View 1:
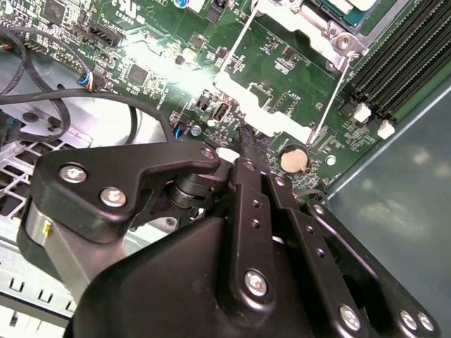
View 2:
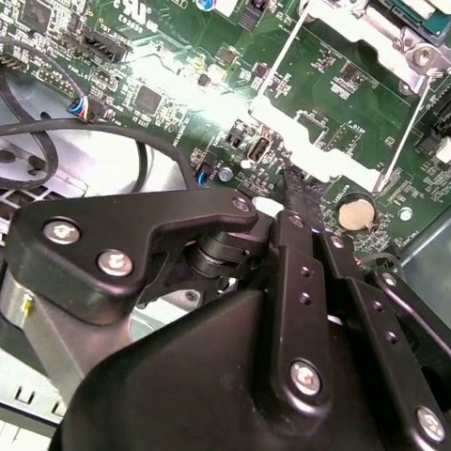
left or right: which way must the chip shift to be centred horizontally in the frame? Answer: Right.
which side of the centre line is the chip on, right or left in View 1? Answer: Left.
